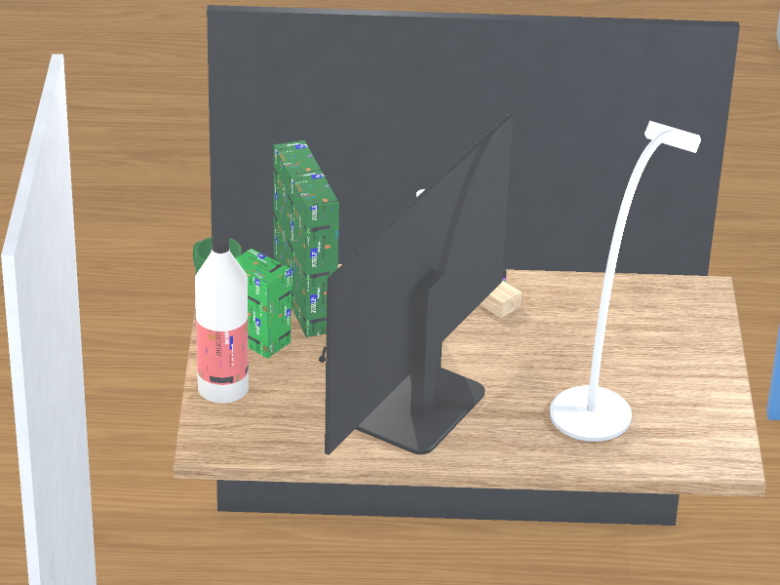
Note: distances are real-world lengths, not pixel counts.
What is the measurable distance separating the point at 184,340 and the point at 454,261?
1.826 metres

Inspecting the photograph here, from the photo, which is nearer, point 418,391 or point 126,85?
point 418,391

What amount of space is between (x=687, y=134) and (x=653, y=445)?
529 millimetres

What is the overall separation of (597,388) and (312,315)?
0.534m

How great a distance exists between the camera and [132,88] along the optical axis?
671.4 cm

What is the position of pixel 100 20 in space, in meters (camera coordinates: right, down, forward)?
(-0.839, -0.788, 7.007)

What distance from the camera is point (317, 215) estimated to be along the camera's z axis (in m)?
4.155

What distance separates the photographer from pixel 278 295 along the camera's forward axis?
13.770 ft

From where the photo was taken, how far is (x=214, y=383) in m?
4.126

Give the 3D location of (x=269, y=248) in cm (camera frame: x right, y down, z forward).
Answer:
(-24.4, -9.0, 488.3)

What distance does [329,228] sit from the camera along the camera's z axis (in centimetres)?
417.9

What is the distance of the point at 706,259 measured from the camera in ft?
16.016

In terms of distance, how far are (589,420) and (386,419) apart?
34.5cm

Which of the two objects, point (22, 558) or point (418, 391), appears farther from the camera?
point (22, 558)

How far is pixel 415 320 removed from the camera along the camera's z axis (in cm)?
400.9

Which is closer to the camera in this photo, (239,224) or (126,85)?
(239,224)

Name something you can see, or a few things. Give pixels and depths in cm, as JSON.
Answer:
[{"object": "block", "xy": [503, 299], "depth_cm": 435.4}, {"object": "box", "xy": [267, 302], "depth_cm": 417.9}]

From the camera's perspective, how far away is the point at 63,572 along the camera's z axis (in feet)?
14.669
